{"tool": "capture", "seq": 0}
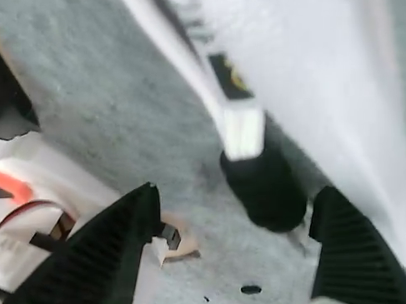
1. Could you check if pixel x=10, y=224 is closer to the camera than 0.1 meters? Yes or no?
no
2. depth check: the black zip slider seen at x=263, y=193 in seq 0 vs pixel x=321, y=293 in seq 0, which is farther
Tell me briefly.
The black zip slider seen at x=263, y=193 in seq 0 is farther.
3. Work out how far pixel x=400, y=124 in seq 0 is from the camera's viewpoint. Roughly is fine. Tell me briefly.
0.09 meters from the camera.
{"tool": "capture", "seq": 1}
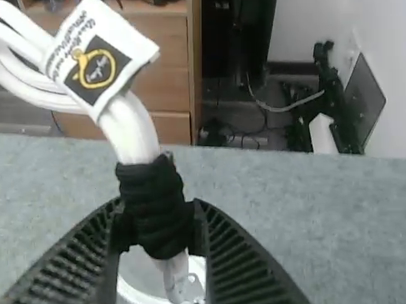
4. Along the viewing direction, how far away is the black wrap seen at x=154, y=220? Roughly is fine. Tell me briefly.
It's about 0.12 meters away.
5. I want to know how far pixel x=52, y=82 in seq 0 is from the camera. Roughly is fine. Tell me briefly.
Close to 0.12 meters.
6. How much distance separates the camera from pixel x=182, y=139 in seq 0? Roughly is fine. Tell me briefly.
About 0.12 meters.
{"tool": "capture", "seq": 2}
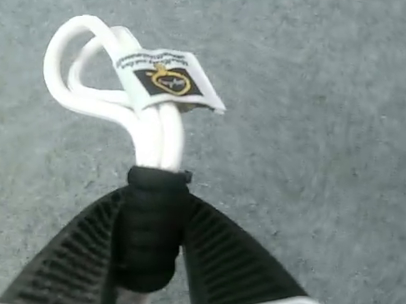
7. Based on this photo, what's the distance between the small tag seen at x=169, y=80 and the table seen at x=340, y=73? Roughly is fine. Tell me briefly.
I'd say 0.26 meters.
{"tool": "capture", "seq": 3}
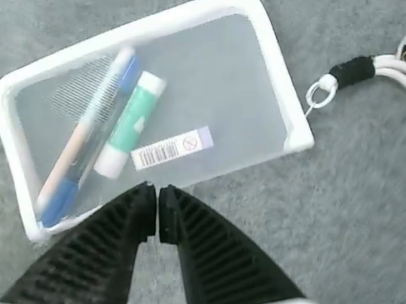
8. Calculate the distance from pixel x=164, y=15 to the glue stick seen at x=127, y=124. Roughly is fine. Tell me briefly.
0.08 meters or so.
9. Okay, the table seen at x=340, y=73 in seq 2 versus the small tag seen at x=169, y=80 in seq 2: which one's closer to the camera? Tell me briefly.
That would be the small tag.
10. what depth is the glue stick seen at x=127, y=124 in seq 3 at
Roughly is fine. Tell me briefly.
It's 0.28 meters away.
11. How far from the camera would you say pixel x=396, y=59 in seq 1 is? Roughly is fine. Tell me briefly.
Around 0.97 meters.
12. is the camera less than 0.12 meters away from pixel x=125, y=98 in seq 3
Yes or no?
no
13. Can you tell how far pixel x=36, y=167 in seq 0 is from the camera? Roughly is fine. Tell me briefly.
I'd say 0.15 meters.
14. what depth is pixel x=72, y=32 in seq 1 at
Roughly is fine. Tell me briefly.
0.12 meters from the camera.
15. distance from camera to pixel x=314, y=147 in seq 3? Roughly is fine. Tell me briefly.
0.28 meters, roughly.
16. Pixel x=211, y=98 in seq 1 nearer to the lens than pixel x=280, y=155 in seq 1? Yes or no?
no
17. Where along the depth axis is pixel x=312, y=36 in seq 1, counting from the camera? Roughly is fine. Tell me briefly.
Roughly 1.46 meters.
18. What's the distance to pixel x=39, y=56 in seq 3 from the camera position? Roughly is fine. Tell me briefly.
0.28 meters.
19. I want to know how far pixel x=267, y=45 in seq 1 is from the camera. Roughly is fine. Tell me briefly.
The camera is 1.44 meters from pixel x=267, y=45 in seq 1.
